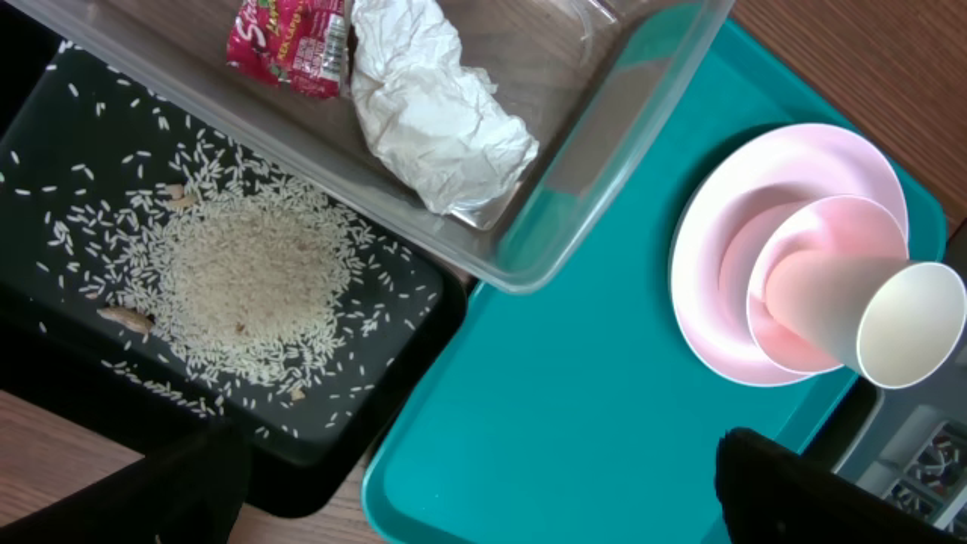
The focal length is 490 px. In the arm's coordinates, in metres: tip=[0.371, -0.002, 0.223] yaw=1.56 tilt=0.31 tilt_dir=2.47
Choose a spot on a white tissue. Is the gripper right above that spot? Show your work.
White tissue: at (444, 138)
Where the gripper would land: (415, 251)
Offset right in the picture ≈ 0.013 m
Offset up in the picture ≈ 0.067 m
Picture right, in the arm's axes = (cos(yaw), sin(yaw)) = (cos(1.56), sin(1.56)) = (0.011, 1.000)
Picture up, in the arm's axes = (-sin(yaw), cos(yaw)) = (-1.000, 0.011)
Move = offset right · picture right + offset up · picture up = 0.013 · (0.011, 1.000) + 0.067 · (-1.000, 0.011) = (-0.067, 0.014) m
Target = tip + move = (0.371, -0.002) + (-0.067, 0.014) = (0.304, 0.012) m
Distance to move = √((-0.067)² + 0.014²) = 0.068 m
Lined up (within 0.02 m)? 0.068 ≥ 0.02, so no
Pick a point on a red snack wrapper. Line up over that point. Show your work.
Red snack wrapper: at (287, 40)
Where the gripper would land: (415, 251)
Offset right in the picture ≈ -0.066 m
Offset up in the picture ≈ 0.117 m
Picture right, in the arm's axes = (cos(yaw), sin(yaw)) = (cos(1.56), sin(1.56)) = (0.011, 1.000)
Picture up, in the arm's axes = (-sin(yaw), cos(yaw)) = (-1.000, 0.011)
Move = offset right · picture right + offset up · picture up = -0.066 · (0.011, 1.000) + 0.117 · (-1.000, 0.011) = (-0.118, -0.065) m
Target = tip + move = (0.371, -0.002) + (-0.118, -0.065) = (0.253, -0.067) m
Distance to move = √((-0.118)² + (-0.065)²) = 0.135 m
Lined up before the move (within 0.02 m)? 0.135 ≥ 0.02, so no
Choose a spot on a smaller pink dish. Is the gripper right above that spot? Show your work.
Smaller pink dish: at (843, 225)
Where the gripper would land: (415, 251)
Offset right in the picture ≈ 0.288 m
Offset up in the picture ≈ 0.018 m
Picture right, in the arm's axes = (cos(yaw), sin(yaw)) = (cos(1.56), sin(1.56)) = (0.011, 1.000)
Picture up, in the arm's axes = (-sin(yaw), cos(yaw)) = (-1.000, 0.011)
Move = offset right · picture right + offset up · picture up = 0.288 · (0.011, 1.000) + 0.018 · (-1.000, 0.011) = (-0.015, 0.288) m
Target = tip + move = (0.371, -0.002) + (-0.015, 0.288) = (0.356, 0.286) m
Distance to move = √((-0.015)² + 0.288²) = 0.288 m
Lined up (within 0.02 m)? 0.288 ≥ 0.02, so no
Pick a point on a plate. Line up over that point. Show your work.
Plate: at (810, 160)
Where the gripper would land: (415, 251)
Offset right in the picture ≈ 0.264 m
Offset up in the picture ≈ 0.061 m
Picture right, in the arm's axes = (cos(yaw), sin(yaw)) = (cos(1.56), sin(1.56)) = (0.011, 1.000)
Picture up, in the arm's axes = (-sin(yaw), cos(yaw)) = (-1.000, 0.011)
Move = offset right · picture right + offset up · picture up = 0.264 · (0.011, 1.000) + 0.061 · (-1.000, 0.011) = (-0.058, 0.265) m
Target = tip + move = (0.371, -0.002) + (-0.058, 0.265) = (0.313, 0.263) m
Distance to move = √((-0.058)² + 0.265²) = 0.271 m
Lined up before the move (within 0.02 m)? 0.271 ≥ 0.02, so no
